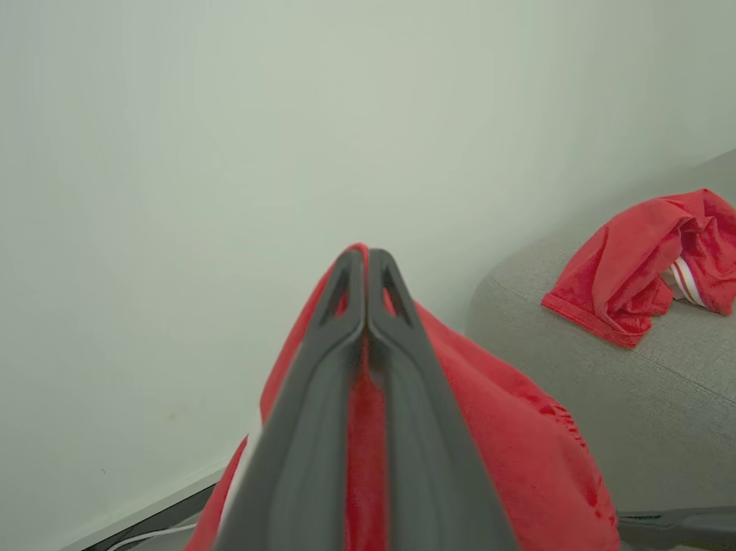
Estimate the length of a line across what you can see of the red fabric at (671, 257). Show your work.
Real size ≈ 19.7 cm
Edge pixels: (610, 340), (717, 195)
Size in pixels = √((717 − 610)² + (340 − 195)²) = 180 px
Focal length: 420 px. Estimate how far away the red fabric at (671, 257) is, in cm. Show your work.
Distance = focal length × real size / size in pixels = 420 × 19.7 / 180 = 46.0 cm
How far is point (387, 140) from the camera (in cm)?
63.6
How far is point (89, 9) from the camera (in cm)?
40.7
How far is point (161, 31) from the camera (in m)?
0.444
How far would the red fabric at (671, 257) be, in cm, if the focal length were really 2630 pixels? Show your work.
Distance = focal length × real size / size in pixels = 2630 × 19.7 / 180 = 287.8 cm
